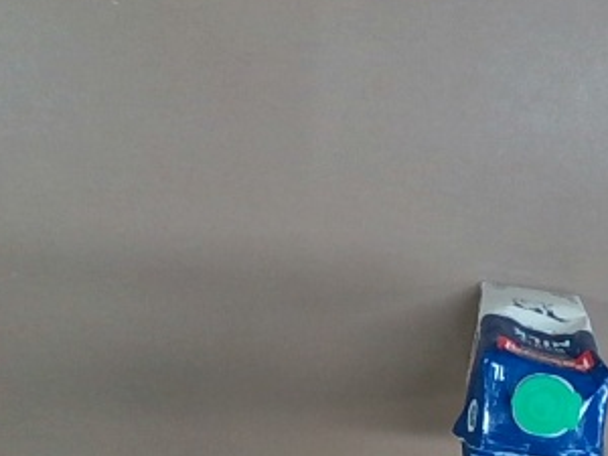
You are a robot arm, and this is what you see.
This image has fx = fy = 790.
- does the camera sit more than 1000 millimetres from point (523, 264)
- no
- Give the depth of point (21, 266) relative to the camera.
- 654 millimetres
- What's the depth of point (250, 65) in this frame?
- 608 millimetres
- quick q: point (499, 252) under 400 millimetres from the cam?
- no
- Estimate the distance from the camera to point (309, 290).
- 612 millimetres
- If I'm looking through this camera, how far away is point (69, 134)?
- 639 millimetres
